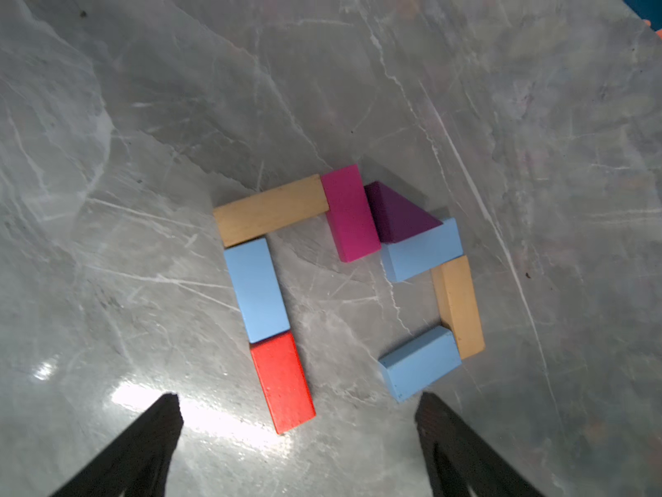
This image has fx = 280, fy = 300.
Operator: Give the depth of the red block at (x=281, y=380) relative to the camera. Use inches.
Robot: 7.3 in
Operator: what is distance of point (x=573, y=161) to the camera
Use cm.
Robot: 28.3 cm
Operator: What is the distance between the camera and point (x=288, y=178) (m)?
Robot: 0.199 m
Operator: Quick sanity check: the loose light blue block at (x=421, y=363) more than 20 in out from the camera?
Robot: No
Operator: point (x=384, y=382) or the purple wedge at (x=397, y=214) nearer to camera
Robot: The purple wedge at (x=397, y=214)
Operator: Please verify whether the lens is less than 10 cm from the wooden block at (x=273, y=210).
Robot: No
